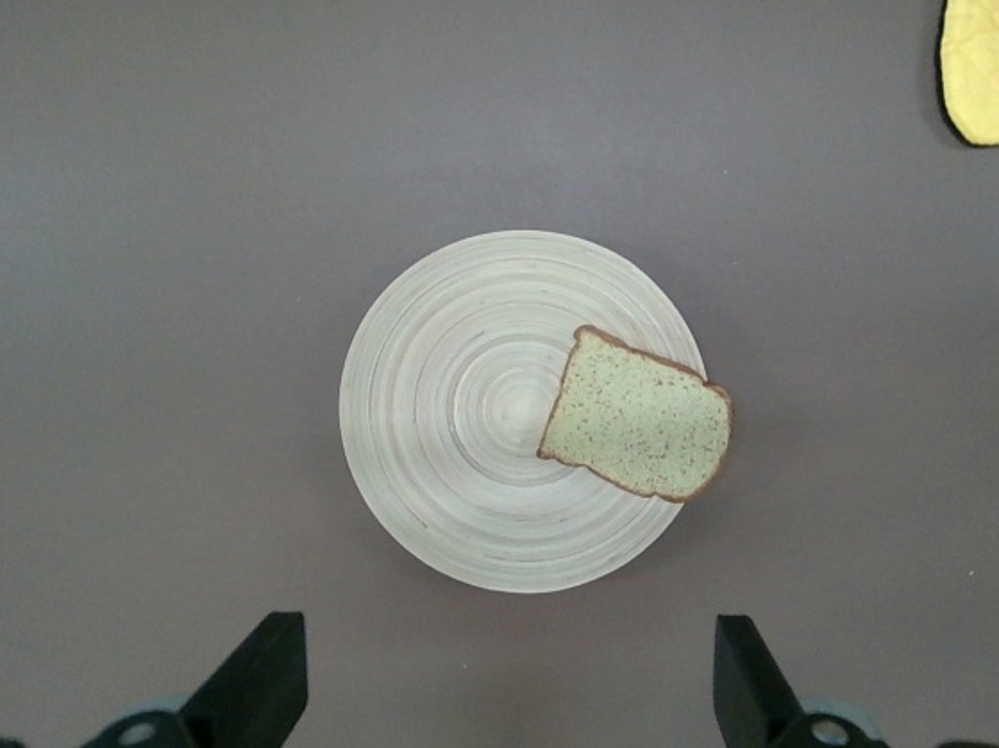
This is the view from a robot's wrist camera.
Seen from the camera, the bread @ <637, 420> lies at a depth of 55.0 centimeters.
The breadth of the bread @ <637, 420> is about 14.0 centimeters.
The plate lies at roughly 58.2 centimeters from the camera.
